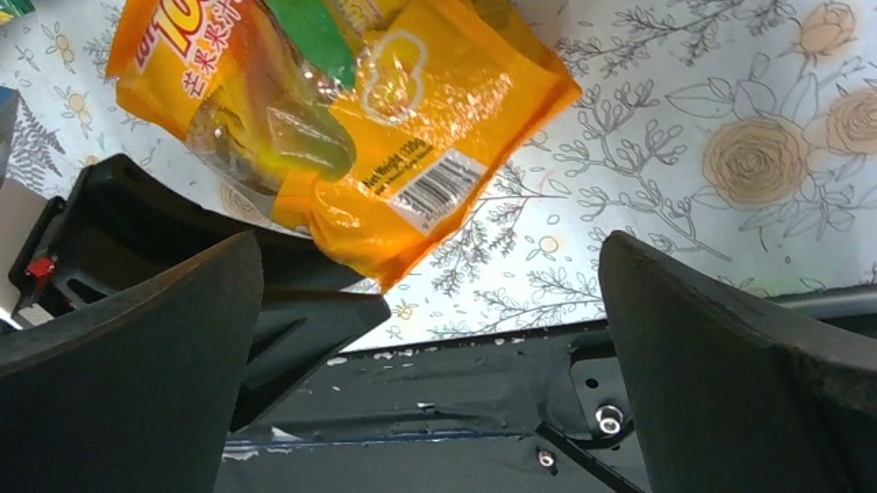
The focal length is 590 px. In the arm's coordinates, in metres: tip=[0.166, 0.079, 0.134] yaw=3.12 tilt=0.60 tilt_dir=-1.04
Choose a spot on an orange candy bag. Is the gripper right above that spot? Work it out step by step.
Orange candy bag: at (324, 51)
Spot straight below the gripper: (501, 151)
Offset right in the picture ≈ -0.063 m
Offset up in the picture ≈ 0.035 m
Picture right, in the arm's axes = (cos(yaw), sin(yaw)) = (cos(3.12), sin(3.12)) = (-1.000, 0.022)
Picture up, in the arm's axes = (-sin(yaw), cos(yaw)) = (-0.022, -1.000)
Move = offset right × picture right + offset up × picture up = -0.063 × (-1.000, 0.022) + 0.035 × (-0.022, -1.000) = (0.062, -0.036) m
New position = tip + move = (0.166, 0.079) + (0.062, -0.036) = (0.228, 0.043) m
Length of the move = √(0.062² + (-0.036)²) = 0.072 m
Lined up (within 0.02 m)? 0.072 ≥ 0.02, so no
